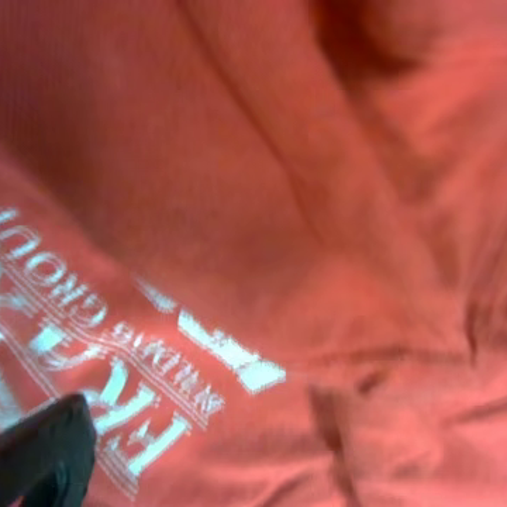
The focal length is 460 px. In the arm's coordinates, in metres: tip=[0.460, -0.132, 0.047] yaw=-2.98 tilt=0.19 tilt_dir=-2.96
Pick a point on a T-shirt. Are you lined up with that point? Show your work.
T-shirt: at (295, 223)
Spot straight below the gripper: (273, 284)
Gap right in the picture ≈ 0.007 m
Gap up in the picture ≈ 0.020 m
Picture right, in the arm's axes = (cos(yaw), sin(yaw)) = (cos(-2.98), sin(-2.98)) = (-0.987, -0.161)
Picture up, in the arm's axes = (-sin(yaw), cos(yaw)) = (0.161, -0.987)
Move = gap right · picture right + gap up · picture up = 0.007 · (-0.987, -0.161) + 0.020 · (0.161, -0.987) = (-0.004, -0.021) m
Goal = tip + move = (0.460, -0.132) + (-0.004, -0.021) = (0.456, -0.153) m
Distance to move = √((-0.004)² + (-0.021)²) = 0.021 m
Lined up (within 0.02 m)? 0.021 ≥ 0.02, so no
